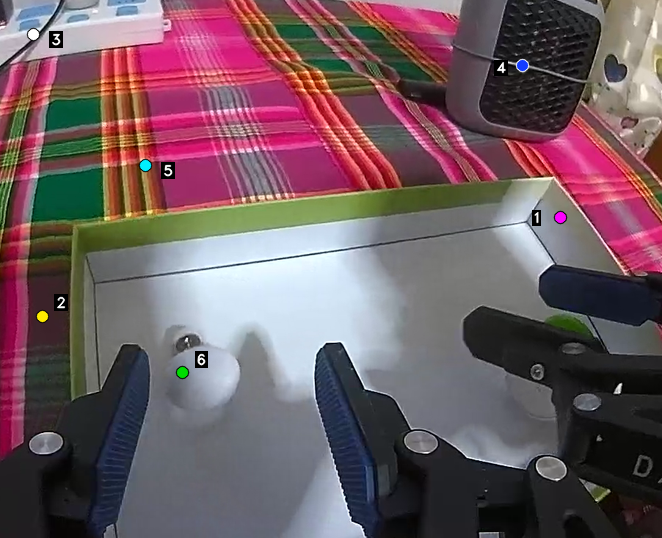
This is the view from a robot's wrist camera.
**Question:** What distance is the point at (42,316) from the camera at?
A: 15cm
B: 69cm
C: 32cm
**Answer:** A

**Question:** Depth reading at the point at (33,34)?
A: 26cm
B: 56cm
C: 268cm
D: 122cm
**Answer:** A

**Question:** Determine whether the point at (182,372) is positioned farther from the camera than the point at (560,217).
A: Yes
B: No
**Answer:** B

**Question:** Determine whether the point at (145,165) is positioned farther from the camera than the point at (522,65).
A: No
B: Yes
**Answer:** A

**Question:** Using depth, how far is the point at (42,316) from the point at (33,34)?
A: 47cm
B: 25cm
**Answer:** B

